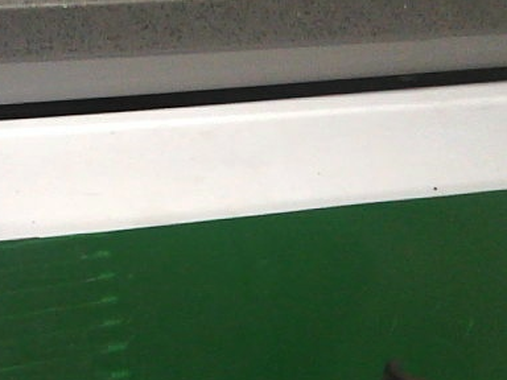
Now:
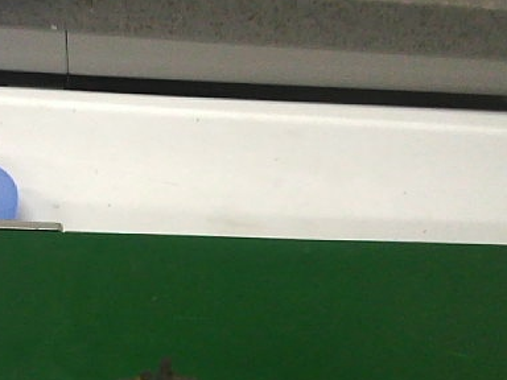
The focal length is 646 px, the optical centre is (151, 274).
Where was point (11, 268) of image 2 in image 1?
out of view
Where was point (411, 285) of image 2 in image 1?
[325, 244]
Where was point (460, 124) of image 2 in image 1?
[362, 106]
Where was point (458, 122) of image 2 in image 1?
[360, 104]
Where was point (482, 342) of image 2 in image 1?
[399, 286]
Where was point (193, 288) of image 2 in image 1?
[114, 275]
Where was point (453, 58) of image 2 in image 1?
[343, 44]
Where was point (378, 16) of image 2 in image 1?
[264, 11]
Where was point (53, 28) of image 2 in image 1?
out of view
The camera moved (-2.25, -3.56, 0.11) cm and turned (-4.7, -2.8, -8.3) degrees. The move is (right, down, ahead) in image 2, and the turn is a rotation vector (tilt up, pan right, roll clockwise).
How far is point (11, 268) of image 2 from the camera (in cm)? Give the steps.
Match in image 1: out of view, so can't triangulate
Estimated depth ≈ 33.3 cm
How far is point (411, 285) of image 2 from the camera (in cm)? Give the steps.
Match in image 1: (325, 244)
Lens distortion: small
With the camera's turn undone = (325, 244) rotated by (4.7, 2.8, 8.3) degrees = (367, 218)
Parallax in y = 218 - 285 = -67 px
Pixels from centre = 218 - 274 = -56 px
Depth = (focal length * move down - pixels from centre * move ahead) / parallax = (646 * (-3.56) - (-56) * 0.11) / (-67) = (-2299.76 - (-6.16)) / (-67) = -2293.6 / (-67) = 34.2 cm
